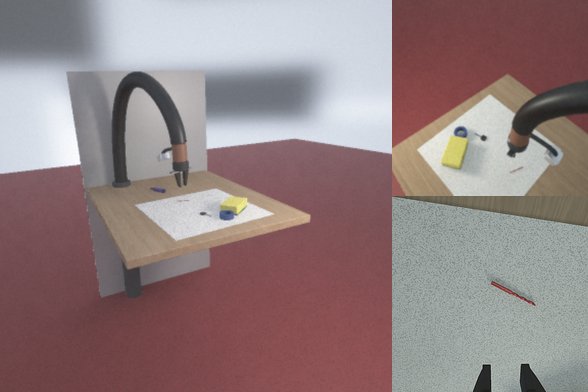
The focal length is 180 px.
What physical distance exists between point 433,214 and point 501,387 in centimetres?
21.9

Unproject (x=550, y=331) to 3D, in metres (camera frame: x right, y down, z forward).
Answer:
(0.070, 0.042, 0.202)

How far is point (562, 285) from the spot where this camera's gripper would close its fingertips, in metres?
0.107

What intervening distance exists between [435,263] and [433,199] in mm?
54

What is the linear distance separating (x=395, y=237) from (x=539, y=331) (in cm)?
17.4

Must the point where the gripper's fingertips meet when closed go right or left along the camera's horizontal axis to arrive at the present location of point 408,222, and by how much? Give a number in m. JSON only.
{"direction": "left", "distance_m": 0.081}

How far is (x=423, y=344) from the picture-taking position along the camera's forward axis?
201 mm

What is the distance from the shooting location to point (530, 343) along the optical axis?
0.681 feet

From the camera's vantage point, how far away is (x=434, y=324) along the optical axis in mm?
191

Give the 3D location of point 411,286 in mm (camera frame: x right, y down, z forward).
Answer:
(-78, -7, 173)

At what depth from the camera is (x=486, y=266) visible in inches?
6.66

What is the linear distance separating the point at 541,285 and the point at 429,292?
0.114 m

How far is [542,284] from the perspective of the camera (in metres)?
0.179

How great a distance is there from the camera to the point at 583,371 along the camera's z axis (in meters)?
0.229

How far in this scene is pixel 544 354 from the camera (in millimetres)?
215

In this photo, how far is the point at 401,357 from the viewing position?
20.6 cm

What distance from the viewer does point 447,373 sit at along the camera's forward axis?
21.9 centimetres

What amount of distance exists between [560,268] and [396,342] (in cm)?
19.4

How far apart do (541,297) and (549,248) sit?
0.049 m

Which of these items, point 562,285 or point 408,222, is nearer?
point 408,222

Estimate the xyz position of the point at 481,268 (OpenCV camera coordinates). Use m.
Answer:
(-0.008, -0.025, 0.170)
